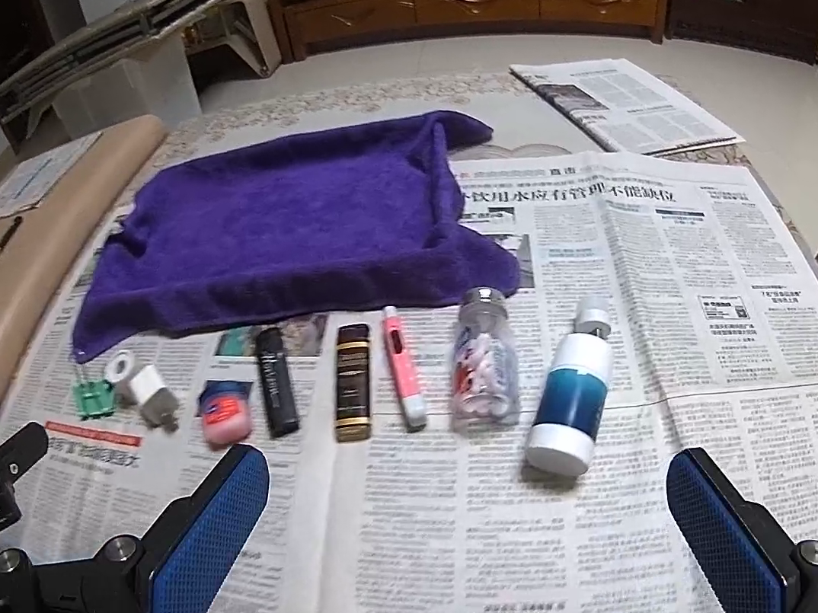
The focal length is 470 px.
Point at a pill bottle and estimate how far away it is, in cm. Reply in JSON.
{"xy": [562, 436], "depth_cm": 22.5}
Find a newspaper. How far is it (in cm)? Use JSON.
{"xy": [430, 608], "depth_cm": 20.4}
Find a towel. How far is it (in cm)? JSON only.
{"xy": [333, 220], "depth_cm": 39.4}
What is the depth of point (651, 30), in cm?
180.9
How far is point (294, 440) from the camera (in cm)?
26.9
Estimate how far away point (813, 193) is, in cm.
111.6
